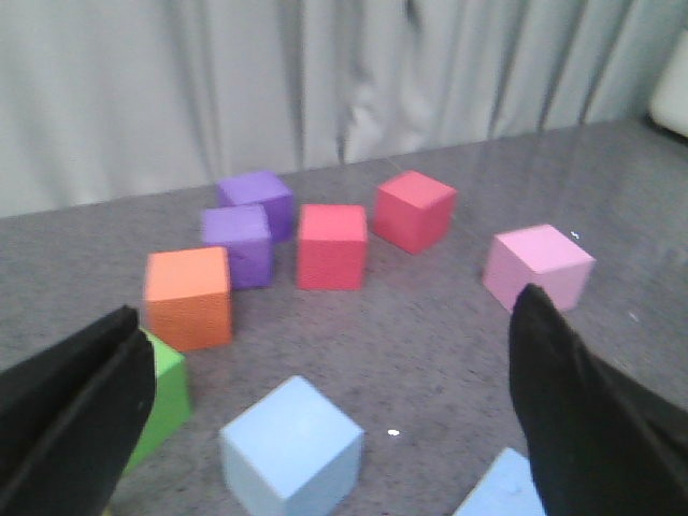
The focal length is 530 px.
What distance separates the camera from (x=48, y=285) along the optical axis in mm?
497

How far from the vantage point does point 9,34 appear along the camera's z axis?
0.515m

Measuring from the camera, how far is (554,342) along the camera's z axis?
3.48 inches

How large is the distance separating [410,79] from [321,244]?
13.98 inches

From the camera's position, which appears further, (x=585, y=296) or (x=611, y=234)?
(x=611, y=234)

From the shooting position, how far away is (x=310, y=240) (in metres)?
0.473

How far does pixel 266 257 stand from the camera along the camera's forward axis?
484 millimetres

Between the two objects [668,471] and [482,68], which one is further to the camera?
[482,68]

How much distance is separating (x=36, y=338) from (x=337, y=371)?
251 mm

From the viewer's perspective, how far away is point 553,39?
0.775 metres

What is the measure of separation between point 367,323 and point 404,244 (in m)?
0.122

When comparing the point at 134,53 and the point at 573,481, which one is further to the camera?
the point at 134,53

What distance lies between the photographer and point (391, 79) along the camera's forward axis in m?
0.697

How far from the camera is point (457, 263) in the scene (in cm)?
55.2

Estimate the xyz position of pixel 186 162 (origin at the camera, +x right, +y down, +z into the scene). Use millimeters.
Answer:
(-194, -87, 647)

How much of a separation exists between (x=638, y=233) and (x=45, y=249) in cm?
65.1

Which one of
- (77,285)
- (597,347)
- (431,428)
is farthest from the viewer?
(77,285)

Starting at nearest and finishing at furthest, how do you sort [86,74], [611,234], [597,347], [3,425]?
[3,425]
[597,347]
[86,74]
[611,234]

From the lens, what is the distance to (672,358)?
17.83 inches

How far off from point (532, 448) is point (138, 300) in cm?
44.8

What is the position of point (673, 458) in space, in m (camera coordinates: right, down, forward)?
(0.040, 0.027, 0.064)

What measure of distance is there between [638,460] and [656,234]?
63.9 centimetres

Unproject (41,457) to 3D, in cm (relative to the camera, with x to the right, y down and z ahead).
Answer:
(-3.7, 2.7, 6.5)
